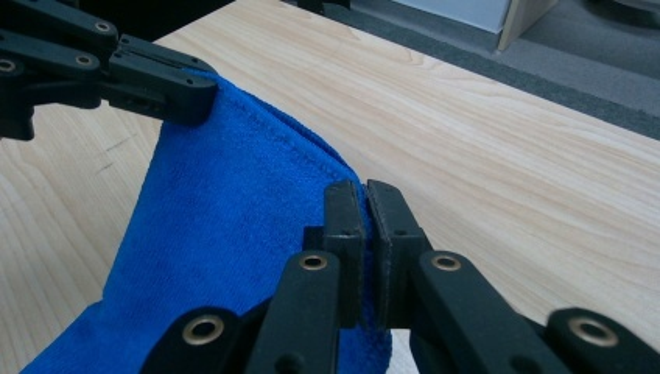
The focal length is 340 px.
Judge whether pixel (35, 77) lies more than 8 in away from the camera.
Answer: No.
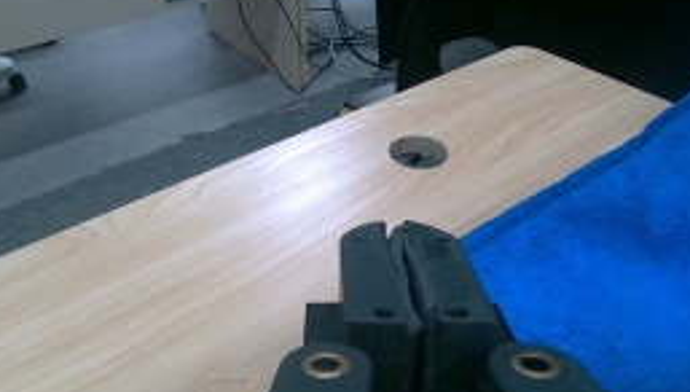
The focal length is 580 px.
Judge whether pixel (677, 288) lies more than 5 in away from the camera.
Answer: Yes.
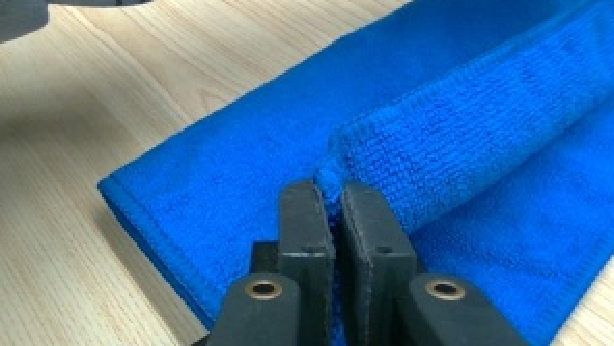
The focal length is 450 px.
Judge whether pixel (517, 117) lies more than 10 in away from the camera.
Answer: No.
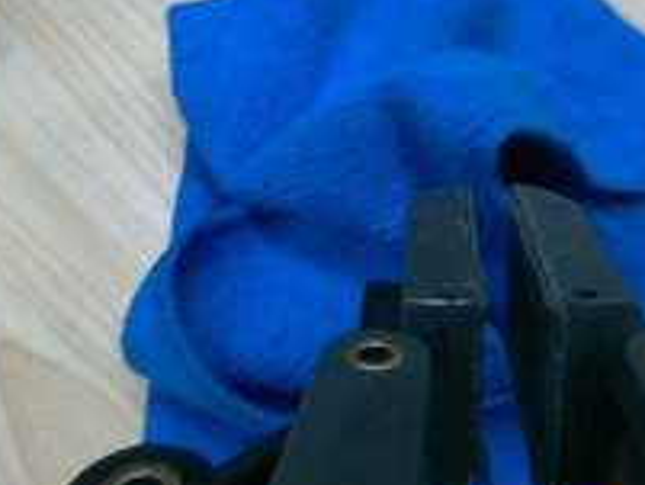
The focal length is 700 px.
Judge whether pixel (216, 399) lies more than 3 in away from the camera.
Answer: Yes.
